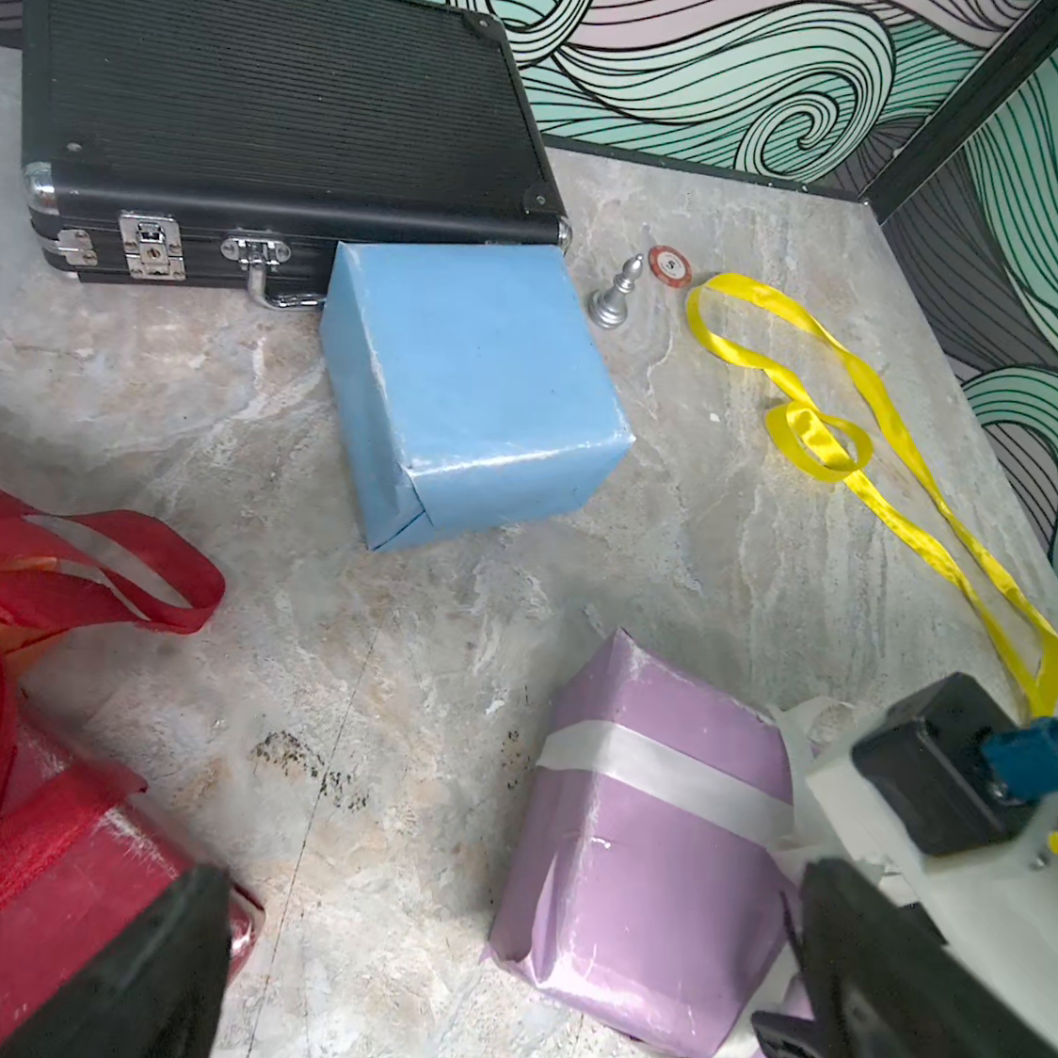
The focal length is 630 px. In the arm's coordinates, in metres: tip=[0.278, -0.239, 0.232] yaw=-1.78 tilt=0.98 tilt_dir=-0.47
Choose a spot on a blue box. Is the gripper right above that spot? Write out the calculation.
Blue box: pixel (479, 408)
Where the gripper would land: (340, 869)
Gap right in the picture ≈ 0.036 m
Gap up in the picture ≈ 0.189 m
Picture right, in the arm's axes = (cos(yaw), sin(yaw)) = (cos(-1.78), sin(-1.78)) = (-0.208, -0.978)
Picture up, in the arm's axes = (-sin(yaw), cos(yaw)) = (0.978, -0.208)
Move = gap right · picture right + gap up · picture up = 0.036 · (-0.208, -0.978) + 0.189 · (0.978, -0.208) = (0.177, -0.075) m
Target = tip + move = (0.278, -0.239) + (0.177, -0.075) = (0.455, -0.314) m
Distance to move = √(0.177² + (-0.075)²) = 0.192 m
Lined up (within 0.02 m)? 0.192 ≥ 0.02, so no
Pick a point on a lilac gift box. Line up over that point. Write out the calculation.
Lilac gift box: pixel (642, 898)
Where the gripper would land: (340, 869)
Gap right in the picture ≈ 0.106 m
Gap up in the picture ≈ -0.010 m
Picture right, in the arm's axes = (cos(yaw), sin(yaw)) = (cos(-1.78), sin(-1.78)) = (-0.208, -0.978)
Picture up, in the arm's axes = (-sin(yaw), cos(yaw)) = (0.978, -0.208)
Move = gap right · picture right + gap up · picture up = 0.106 · (-0.208, -0.978) + (-0.010) · (0.978, -0.208) = (-0.032, -0.102) m
Target = tip + move = (0.278, -0.239) + (-0.032, -0.102) = (0.246, -0.341) m
Distance to move = √((-0.032)² + (-0.102)²) = 0.107 m
Lined up before the move (within 0.02 m)? 0.107 ≥ 0.02, so no
